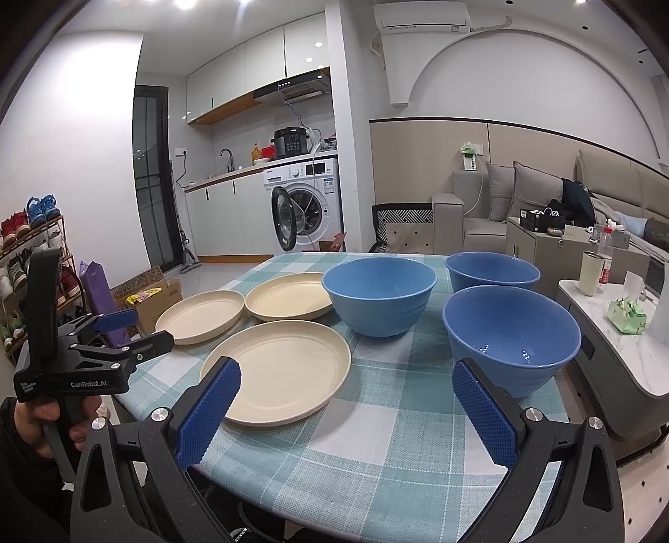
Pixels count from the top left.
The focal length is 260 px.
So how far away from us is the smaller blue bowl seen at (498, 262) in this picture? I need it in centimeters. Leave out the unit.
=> 42.6
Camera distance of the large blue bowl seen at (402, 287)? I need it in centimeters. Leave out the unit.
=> 42.1
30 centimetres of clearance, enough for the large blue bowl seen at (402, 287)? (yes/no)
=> Yes.
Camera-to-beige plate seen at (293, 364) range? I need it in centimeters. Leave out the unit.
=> 32.7
